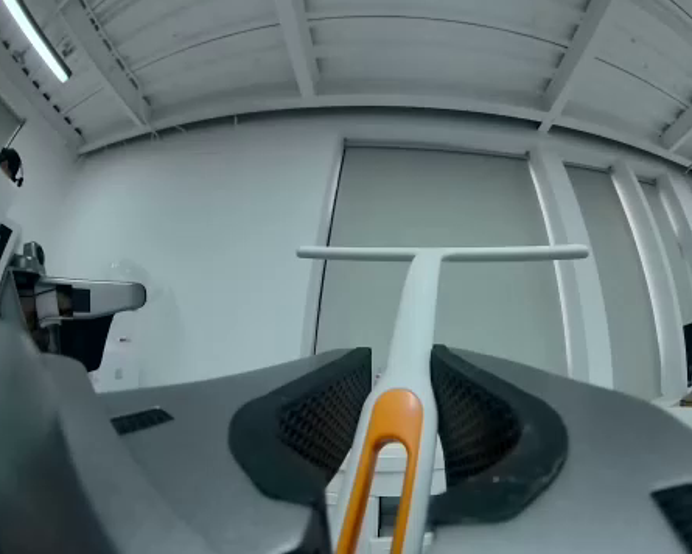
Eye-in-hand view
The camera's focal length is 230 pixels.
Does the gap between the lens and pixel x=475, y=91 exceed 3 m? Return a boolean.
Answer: false
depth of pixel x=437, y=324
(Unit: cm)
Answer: 123.2
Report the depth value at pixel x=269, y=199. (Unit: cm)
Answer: 143.8
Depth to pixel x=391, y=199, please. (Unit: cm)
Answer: 146.7
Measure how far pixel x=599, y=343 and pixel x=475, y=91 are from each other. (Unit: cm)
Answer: 191.6
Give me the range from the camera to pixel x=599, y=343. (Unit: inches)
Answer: 34.0
